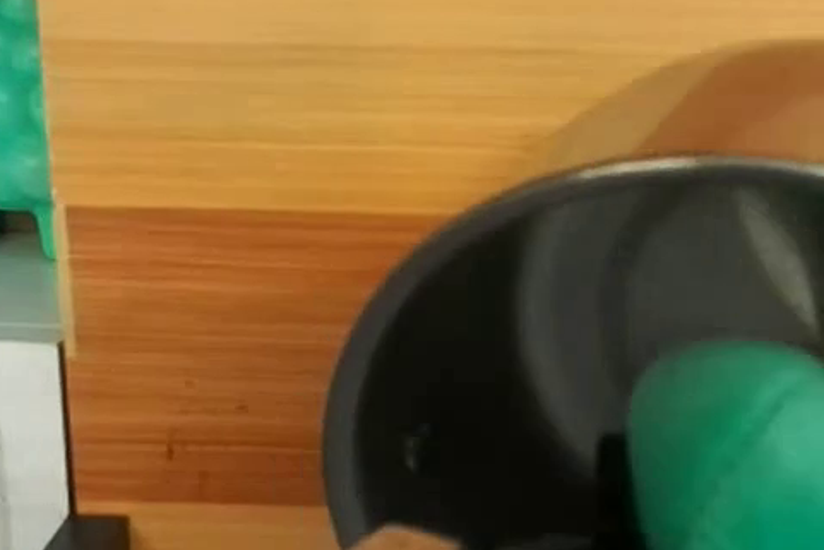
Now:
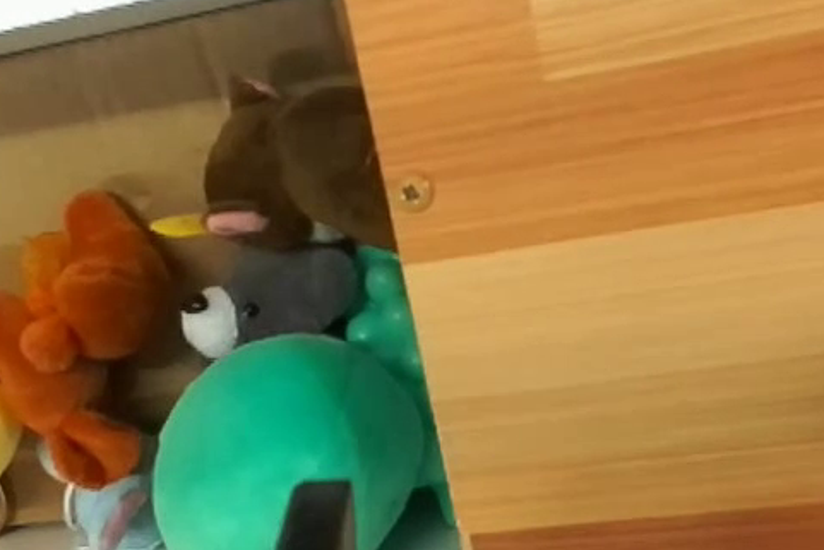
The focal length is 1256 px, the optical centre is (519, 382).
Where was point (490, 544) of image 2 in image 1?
[91, 220]
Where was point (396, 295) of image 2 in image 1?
out of view
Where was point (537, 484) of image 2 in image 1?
[154, 154]
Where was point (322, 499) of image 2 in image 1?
on the gripper
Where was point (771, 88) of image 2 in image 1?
out of view
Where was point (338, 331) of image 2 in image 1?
out of view
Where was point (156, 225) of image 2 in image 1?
out of view
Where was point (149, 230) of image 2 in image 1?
out of view
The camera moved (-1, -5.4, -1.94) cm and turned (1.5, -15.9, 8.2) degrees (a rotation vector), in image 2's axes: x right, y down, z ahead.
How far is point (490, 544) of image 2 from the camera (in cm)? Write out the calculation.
In image 1: (91, 220)
Lens distortion: small
With the camera's turn undone = (91, 220) rotated by (-1.5, 15.9, -8.2) degrees = (439, 296)
Parallax in y = 296 - 544 = -248 px
Pixels from centre = 296 - 382 = -86 px
Depth = (focal length * move down - pixels from centre * move ahead) / parallax = (1256 * (-5.4) - (-86) * (-1.94)) / (-248) = (-6782.4 - 166.84) / (-248) = -6949.24 / (-248) = 28.0 cm
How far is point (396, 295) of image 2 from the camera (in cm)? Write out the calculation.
In image 1: out of view, so can't triangulate
Depth ≈ 34.9 cm
